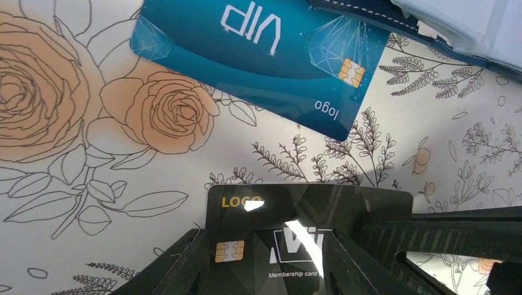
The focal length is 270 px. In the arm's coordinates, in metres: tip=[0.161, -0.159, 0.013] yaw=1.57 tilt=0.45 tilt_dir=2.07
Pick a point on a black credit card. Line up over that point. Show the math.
Black credit card: pixel (308, 209)
Spot straight below the gripper: (257, 229)
Error right in the picture ≈ 0.022 m
Error up in the picture ≈ 0.005 m
Picture right, in the arm's axes = (cos(yaw), sin(yaw)) = (cos(1.57), sin(1.57)) = (0.001, 1.000)
Picture up, in the arm's axes = (-sin(yaw), cos(yaw)) = (-1.000, 0.001)
Move = error right · picture right + error up · picture up = 0.022 · (0.001, 1.000) + 0.005 · (-1.000, 0.001) = (-0.005, 0.022) m
Goal = tip + move = (0.161, -0.159) + (-0.005, 0.022) = (0.156, -0.137) m
Length of the move = √((-0.005)² + 0.022²) = 0.023 m
Lined up already (within 0.02 m)? 0.023 ≥ 0.02, so no
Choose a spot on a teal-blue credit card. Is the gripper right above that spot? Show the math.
Teal-blue credit card: pixel (246, 55)
Spot straight below the gripper: (257, 229)
Error right in the picture ≈ -0.003 m
Error up in the picture ≈ 0.065 m
Picture right, in the arm's axes = (cos(yaw), sin(yaw)) = (cos(1.57), sin(1.57)) = (0.001, 1.000)
Picture up, in the arm's axes = (-sin(yaw), cos(yaw)) = (-1.000, 0.001)
Move = error right · picture right + error up · picture up = -0.003 · (0.001, 1.000) + 0.065 · (-1.000, 0.001) = (-0.065, -0.003) m
Goal = tip + move = (0.161, -0.159) + (-0.065, -0.003) = (0.096, -0.162) m
Length of the move = √((-0.065)² + (-0.003)²) = 0.065 m
Lined up (within 0.02 m)? 0.065 ≥ 0.02, so no
